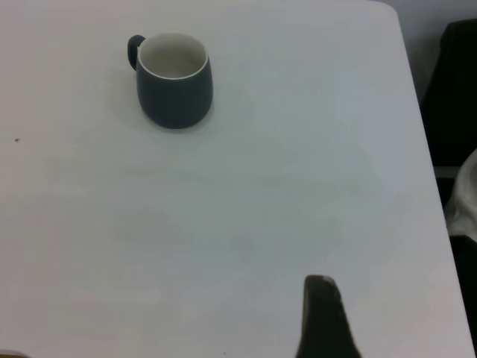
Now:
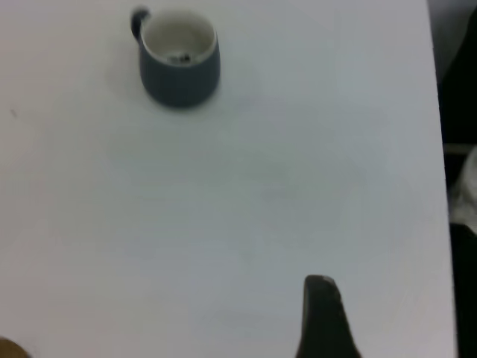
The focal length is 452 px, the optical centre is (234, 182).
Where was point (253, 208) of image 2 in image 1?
[253, 213]
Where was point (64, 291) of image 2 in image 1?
[69, 302]
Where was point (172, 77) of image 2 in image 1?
[168, 94]
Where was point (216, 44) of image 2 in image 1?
[208, 62]
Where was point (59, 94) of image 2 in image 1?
[61, 120]
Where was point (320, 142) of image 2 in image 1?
[312, 150]
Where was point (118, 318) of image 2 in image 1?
[125, 326]
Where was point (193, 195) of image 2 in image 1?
[194, 204]
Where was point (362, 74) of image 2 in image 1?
[346, 90]
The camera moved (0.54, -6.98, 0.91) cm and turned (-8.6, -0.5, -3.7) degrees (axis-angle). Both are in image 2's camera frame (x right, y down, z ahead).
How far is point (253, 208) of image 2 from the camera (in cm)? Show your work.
Match in image 1: (253, 213)
Lens distortion: small
Corrected for the turn = (253, 213) rotated by (8.6, 0.5, 3.7) degrees = (257, 146)
Parallax in y = 146 - 208 = -62 px
Pixels from centre = 146 - 182 = -36 px
Depth = (focal length · move down - pixels from centre · move ahead) / parallax = (452 · (-6.98) - (-36) · 0.91) / (-62) = (-3154.96 - (-32.76)) / (-62) = -3122.2 / (-62) = 50.4 cm
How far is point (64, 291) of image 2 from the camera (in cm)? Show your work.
Match in image 1: (69, 302)
Lens distortion: small
Corrected for the turn = (69, 302) rotated by (8.6, 0.5, 3.7) degrees = (73, 221)
Parallax in y = 221 - 291 = -70 px
Pixels from centre = 221 - 182 = 39 px
Depth = (focal length · move down - pixels from centre · move ahead) / parallax = (452 · (-6.98) - 39 · 0.91) / (-70) = (-3154.96 - 35.49) / (-70) = -3190.45 / (-70) = 45.6 cm
